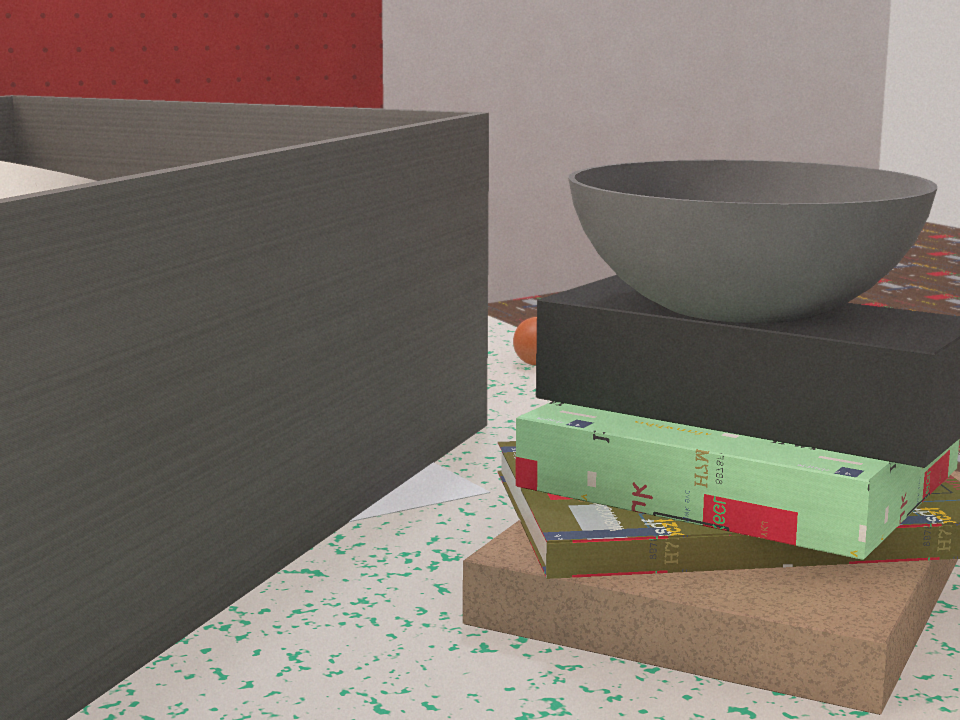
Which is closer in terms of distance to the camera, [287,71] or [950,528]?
[950,528]

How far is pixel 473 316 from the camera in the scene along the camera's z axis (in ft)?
3.235

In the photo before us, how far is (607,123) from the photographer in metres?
4.830

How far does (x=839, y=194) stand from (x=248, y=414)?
0.335 meters

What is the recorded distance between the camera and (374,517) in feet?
2.780

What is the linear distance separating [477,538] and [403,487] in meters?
0.096

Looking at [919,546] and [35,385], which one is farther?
[919,546]

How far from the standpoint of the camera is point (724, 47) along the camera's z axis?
16.777ft

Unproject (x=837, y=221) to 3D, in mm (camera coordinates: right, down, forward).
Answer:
(158, -61, 641)

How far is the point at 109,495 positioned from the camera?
621mm

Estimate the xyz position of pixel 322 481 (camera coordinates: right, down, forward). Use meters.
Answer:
(-0.087, 0.067, 0.803)

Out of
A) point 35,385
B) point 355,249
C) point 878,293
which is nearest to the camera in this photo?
point 35,385

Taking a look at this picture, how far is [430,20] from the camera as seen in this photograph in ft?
14.109

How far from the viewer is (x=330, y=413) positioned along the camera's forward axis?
80.4 cm

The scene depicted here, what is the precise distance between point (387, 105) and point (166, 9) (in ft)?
9.345

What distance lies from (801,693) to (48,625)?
12.61 inches

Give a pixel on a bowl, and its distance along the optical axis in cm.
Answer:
(750, 240), 64.4 cm

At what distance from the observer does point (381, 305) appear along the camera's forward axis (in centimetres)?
85.1
